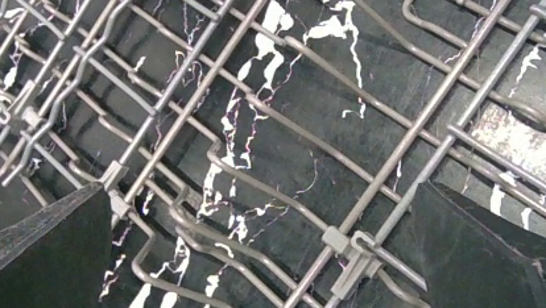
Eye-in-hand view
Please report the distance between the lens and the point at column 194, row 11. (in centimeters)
30.8
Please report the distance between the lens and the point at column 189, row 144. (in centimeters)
29.7
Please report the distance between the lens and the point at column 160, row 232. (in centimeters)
29.6
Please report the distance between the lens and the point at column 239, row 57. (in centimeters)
29.1
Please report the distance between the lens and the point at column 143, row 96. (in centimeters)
31.4
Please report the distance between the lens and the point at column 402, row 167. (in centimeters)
24.8
